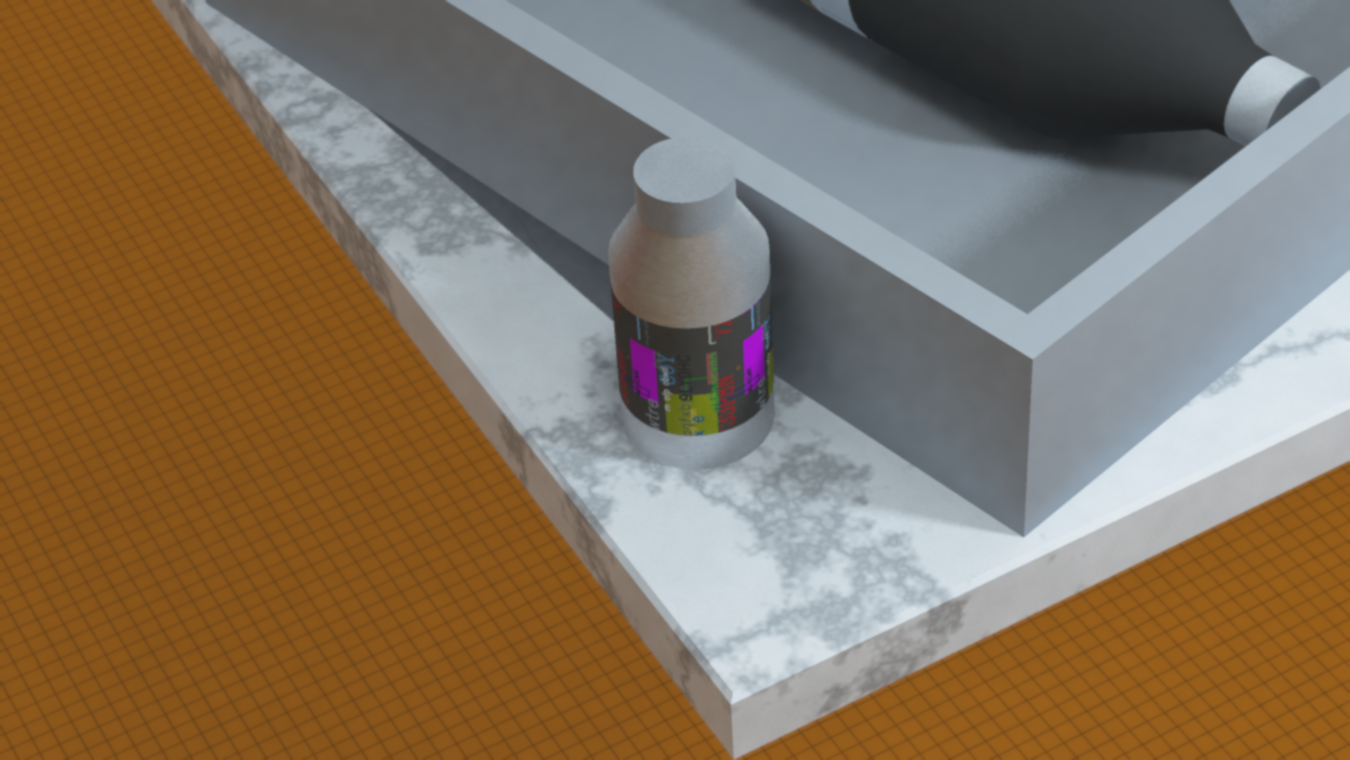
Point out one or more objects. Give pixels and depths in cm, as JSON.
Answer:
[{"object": "bottle", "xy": [691, 311], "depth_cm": 90.6}]

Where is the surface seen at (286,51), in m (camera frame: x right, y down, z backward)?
(-0.141, -0.120, -1.111)

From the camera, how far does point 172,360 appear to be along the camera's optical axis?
7.262ft

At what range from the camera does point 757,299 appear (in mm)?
917

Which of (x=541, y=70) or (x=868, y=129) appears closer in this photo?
(x=541, y=70)

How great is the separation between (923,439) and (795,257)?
0.225 feet

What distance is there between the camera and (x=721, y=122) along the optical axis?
1.070m

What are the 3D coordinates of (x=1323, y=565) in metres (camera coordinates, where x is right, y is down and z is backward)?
(0.429, 0.123, -2.019)

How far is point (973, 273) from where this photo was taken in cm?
100.8

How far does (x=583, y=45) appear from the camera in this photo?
3.625 ft

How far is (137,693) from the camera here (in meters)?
1.987

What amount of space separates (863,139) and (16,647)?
3.657 feet

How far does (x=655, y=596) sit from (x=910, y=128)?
0.229 m

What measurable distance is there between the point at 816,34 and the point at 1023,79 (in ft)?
0.386

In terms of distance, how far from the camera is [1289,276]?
3.192ft

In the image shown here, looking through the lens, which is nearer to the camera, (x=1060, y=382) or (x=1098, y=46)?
(x=1060, y=382)

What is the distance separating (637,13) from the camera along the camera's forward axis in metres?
1.117

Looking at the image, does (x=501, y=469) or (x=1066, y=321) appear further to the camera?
(x=501, y=469)
